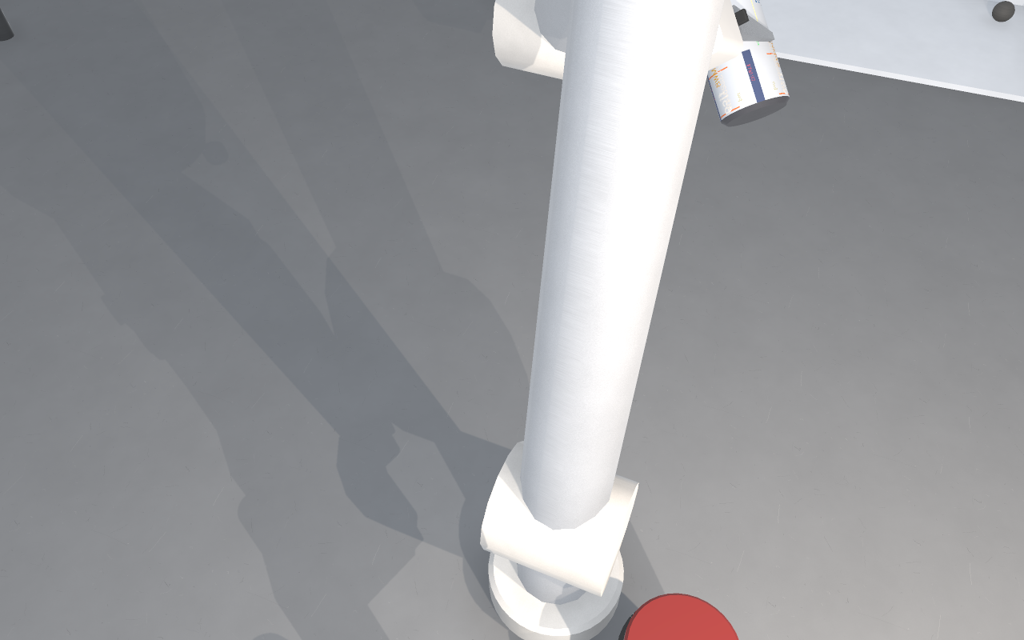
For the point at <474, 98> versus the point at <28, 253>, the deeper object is the point at <474, 98>.
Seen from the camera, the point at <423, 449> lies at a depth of 73.9 cm.
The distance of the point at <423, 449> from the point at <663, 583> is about 24.5 cm.
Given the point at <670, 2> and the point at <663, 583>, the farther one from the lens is the point at <663, 583>.
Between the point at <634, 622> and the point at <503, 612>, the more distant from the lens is the point at <503, 612>.
